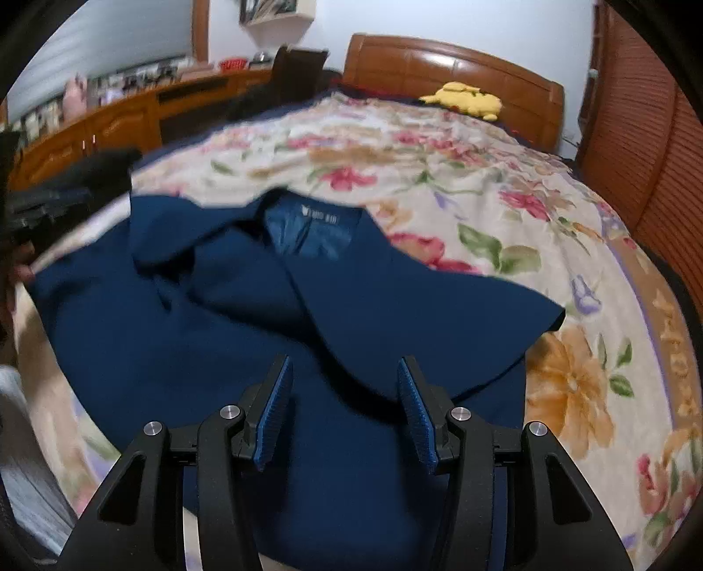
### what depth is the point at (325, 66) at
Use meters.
1.479 meters

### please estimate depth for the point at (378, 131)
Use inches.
30.6 inches

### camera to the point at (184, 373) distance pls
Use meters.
0.128 meters

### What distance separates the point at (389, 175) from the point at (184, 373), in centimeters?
46.6 centimeters

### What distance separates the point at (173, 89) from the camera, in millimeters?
881 millimeters

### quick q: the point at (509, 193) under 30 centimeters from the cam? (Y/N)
N

